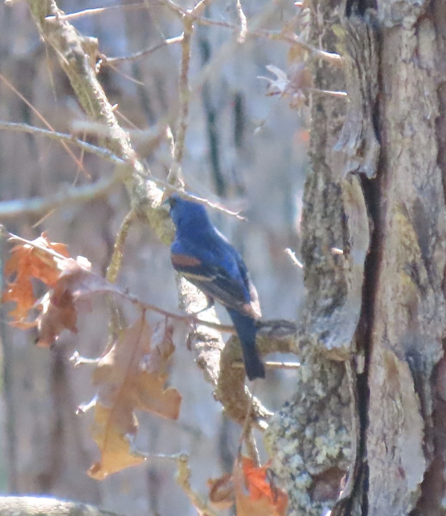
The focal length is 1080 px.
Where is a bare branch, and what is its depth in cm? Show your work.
Pixel: (95, 11)
Edges: (45, 18), (152, 2)
Size in pixels = √((152 − 45)² + (18 − 2)²) = 108 px
True size ≈ 7.5 cm
Distance = focal length × true size ÷ size in pixels = 1080 × 7.5 ÷ 108 = 75.0 cm
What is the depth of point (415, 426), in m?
0.546
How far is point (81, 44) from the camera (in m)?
0.804
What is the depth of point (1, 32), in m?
1.022
